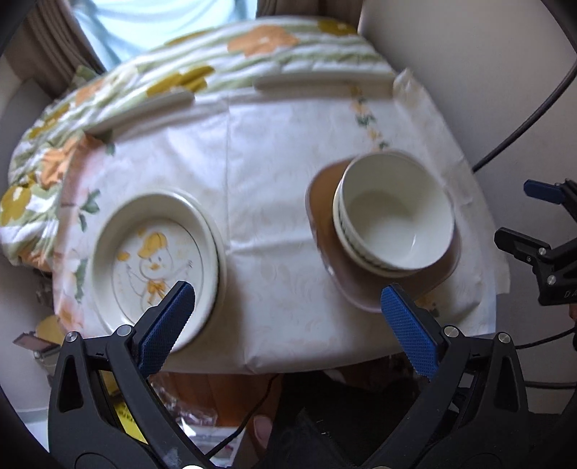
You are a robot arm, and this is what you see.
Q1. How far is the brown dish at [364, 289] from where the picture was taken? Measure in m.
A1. 0.17 m.

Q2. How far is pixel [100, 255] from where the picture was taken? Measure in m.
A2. 0.20 m.

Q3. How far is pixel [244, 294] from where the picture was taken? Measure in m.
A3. 0.22 m.

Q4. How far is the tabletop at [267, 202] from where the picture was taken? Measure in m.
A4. 0.26 m.

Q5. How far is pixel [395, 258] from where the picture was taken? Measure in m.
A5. 0.19 m.

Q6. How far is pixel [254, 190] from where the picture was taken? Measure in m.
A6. 0.26 m.

